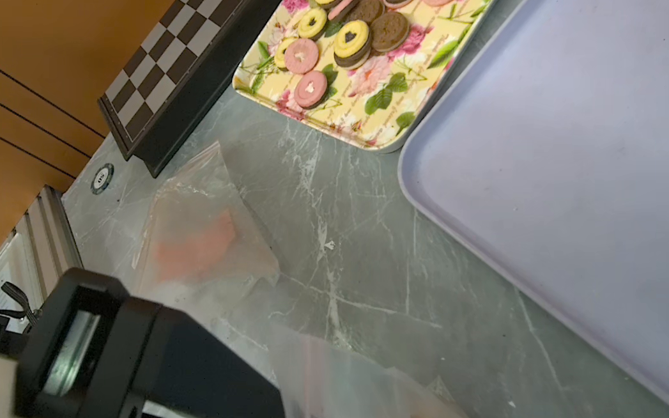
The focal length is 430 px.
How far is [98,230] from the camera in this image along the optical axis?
463 millimetres

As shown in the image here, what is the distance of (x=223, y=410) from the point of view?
10.6 cm

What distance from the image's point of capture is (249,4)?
1.370 feet

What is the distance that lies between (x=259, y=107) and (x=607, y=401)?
32.4cm

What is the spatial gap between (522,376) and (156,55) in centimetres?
46.1

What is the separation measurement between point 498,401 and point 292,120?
0.821 ft

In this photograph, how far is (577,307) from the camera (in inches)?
8.27

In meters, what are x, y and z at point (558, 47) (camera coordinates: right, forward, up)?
(0.131, 0.268, 0.090)

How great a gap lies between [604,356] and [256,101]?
324 millimetres

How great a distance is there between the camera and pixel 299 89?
36.1 centimetres

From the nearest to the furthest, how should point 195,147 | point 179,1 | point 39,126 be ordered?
point 195,147 < point 179,1 < point 39,126

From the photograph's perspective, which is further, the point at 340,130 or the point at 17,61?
the point at 17,61

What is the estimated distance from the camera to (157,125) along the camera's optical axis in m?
0.42

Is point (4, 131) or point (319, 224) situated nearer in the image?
point (319, 224)

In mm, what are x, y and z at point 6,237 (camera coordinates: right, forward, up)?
(-482, 586, -39)

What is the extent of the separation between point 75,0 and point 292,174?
0.41 metres

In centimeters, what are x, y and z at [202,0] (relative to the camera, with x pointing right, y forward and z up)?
(-14.9, 46.8, 21.7)

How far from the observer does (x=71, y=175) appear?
1.985 ft

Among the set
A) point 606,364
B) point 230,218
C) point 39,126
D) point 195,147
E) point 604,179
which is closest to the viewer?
point 606,364

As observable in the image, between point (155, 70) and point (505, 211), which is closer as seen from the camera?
point (505, 211)

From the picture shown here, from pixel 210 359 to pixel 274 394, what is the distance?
0.02 metres

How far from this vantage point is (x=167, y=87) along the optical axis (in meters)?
0.43

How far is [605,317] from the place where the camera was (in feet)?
0.67
